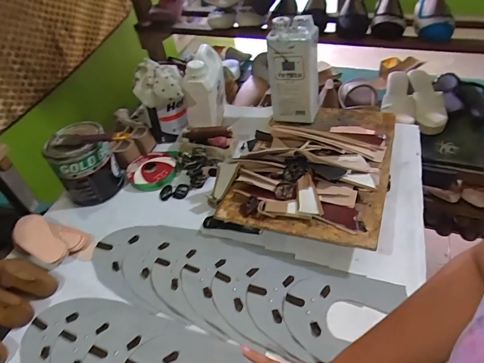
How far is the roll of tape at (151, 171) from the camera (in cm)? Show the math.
Edge pixels: (125, 171), (176, 171)
Actual size ≈ 10.6 cm
Size in pixels = 176 − 125 = 51 px
Focal length ≈ 350 px
Distance = focal length × actual size ÷ size in pixels = 350 × 10.6 ÷ 51 = 72.7 cm
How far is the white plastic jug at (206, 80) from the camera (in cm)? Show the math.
Edge pixels: (200, 44), (207, 127)
Actual size ≈ 18.6 cm
Size in pixels = √((207 − 200)² + (127 − 44)²) = 83 px
Distance = focal length × actual size ÷ size in pixels = 350 × 18.6 ÷ 83 = 78.4 cm
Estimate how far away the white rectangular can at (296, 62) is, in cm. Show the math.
Edge pixels: (294, 16), (296, 123)
Actual size ≈ 21.4 cm
Size in pixels = √((296 − 294)² + (123 − 16)²) = 107 px
Distance = focal length × actual size ÷ size in pixels = 350 × 21.4 ÷ 107 = 70.0 cm
